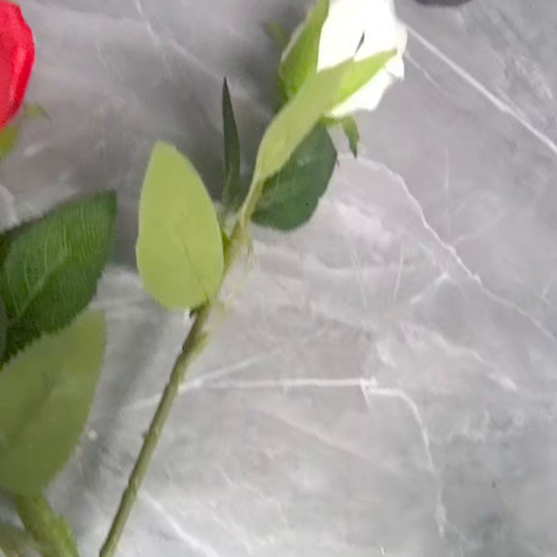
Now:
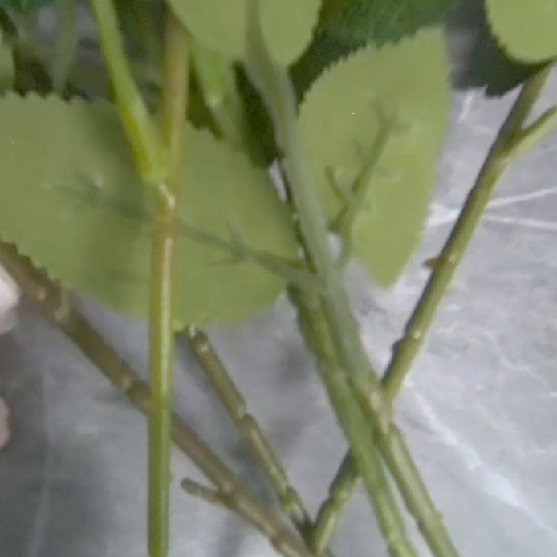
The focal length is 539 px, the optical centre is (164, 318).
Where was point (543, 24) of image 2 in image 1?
[183, 292]
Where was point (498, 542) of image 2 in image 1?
out of view
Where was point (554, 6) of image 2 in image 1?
[188, 281]
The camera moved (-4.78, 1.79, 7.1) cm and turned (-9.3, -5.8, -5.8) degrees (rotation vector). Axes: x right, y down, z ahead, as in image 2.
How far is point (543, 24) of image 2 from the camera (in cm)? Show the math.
In image 1: (183, 292)
Lens distortion: small, but non-square pixels can throw off triangulation
Estimated depth ≈ 10.7 cm
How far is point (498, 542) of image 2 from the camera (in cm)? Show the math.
In image 1: out of view, so can't triangulate
Estimated depth ≈ 13.9 cm
